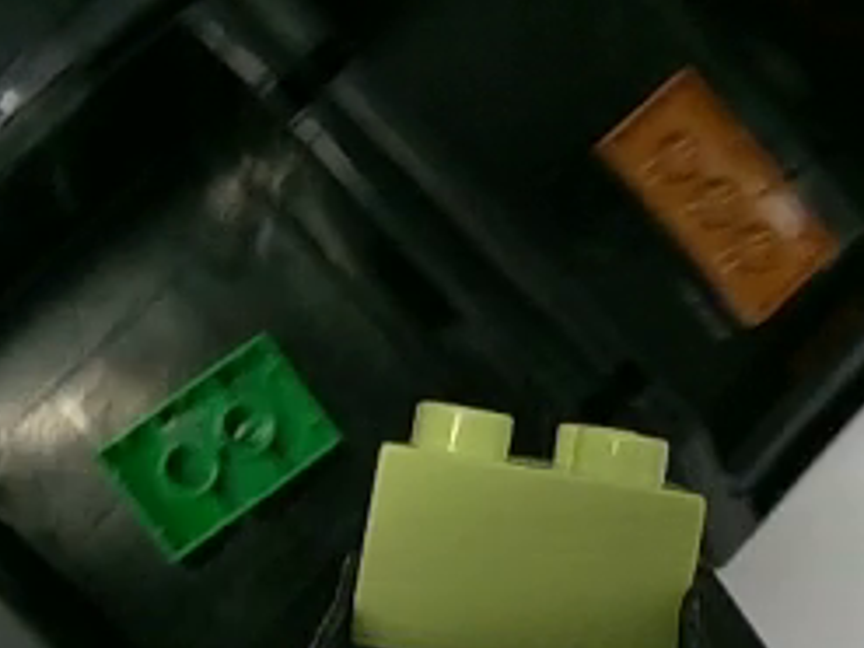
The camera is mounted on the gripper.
Operator: Could you say which is larger in real life, the green lego at column 243, row 429 or the yellow-green lego at column 554, row 569?
Robot: the green lego
Operator: to bring the yellow-green lego at column 554, row 569 to the green lego at column 243, row 429, closer to camera or farther from camera?
Robot: farther
Operator: Imagine someone sliding the yellow-green lego at column 554, row 569 over to the green lego at column 243, row 429. Right or left, in the image?
Robot: left
Operator: Taking the green lego at column 243, row 429 as the starting point, is the yellow-green lego at column 554, row 569 up or down in the frame?
Robot: down
